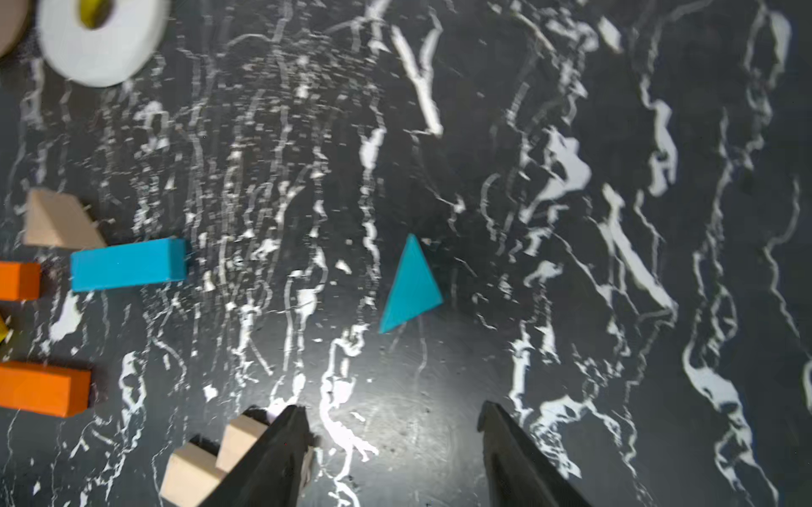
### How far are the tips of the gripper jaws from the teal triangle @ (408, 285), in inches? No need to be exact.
Roughly 3 inches.

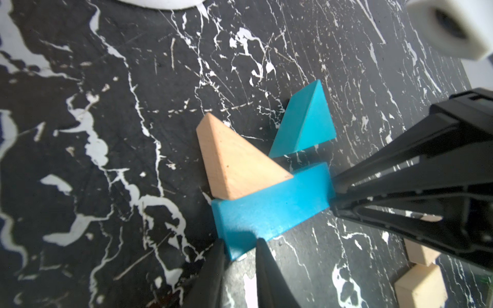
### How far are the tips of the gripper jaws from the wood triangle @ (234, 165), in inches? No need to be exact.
Roughly 2 inches.

